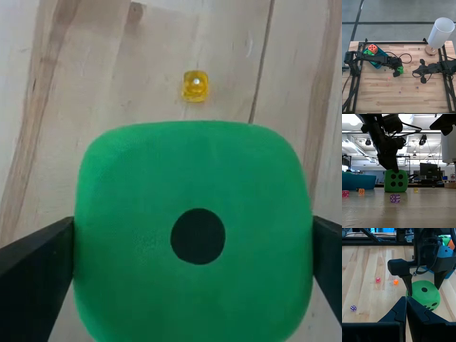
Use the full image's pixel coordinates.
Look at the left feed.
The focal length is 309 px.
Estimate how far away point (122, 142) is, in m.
0.10
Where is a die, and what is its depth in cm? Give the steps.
Location: (192, 237)
Endpoints: (75, 231), (311, 231)
Apparent size = 311 - 75 = 236 px
True size ≈ 7.7 cm
Distance from the camera = focal length × true size / apparent size = 309 × 7.7 / 236 = 10.1 cm
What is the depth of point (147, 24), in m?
0.19
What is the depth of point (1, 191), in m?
0.17
